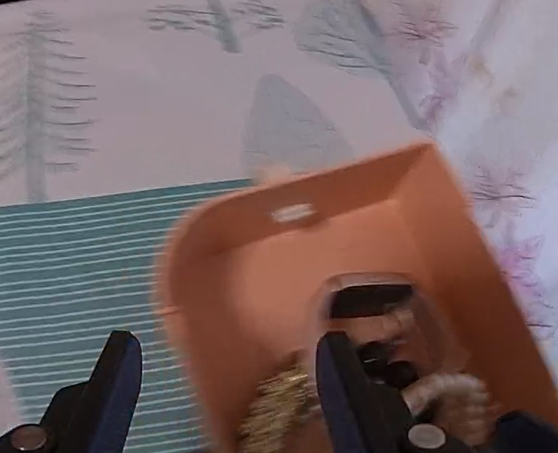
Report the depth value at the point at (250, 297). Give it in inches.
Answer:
8.2 inches
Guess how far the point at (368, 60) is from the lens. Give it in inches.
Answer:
11.9 inches
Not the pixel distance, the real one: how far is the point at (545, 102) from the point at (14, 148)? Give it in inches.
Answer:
14.6 inches
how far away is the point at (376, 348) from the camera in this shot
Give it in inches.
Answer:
7.7 inches
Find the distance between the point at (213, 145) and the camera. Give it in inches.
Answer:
9.7 inches
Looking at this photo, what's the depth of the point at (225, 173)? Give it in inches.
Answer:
9.4 inches
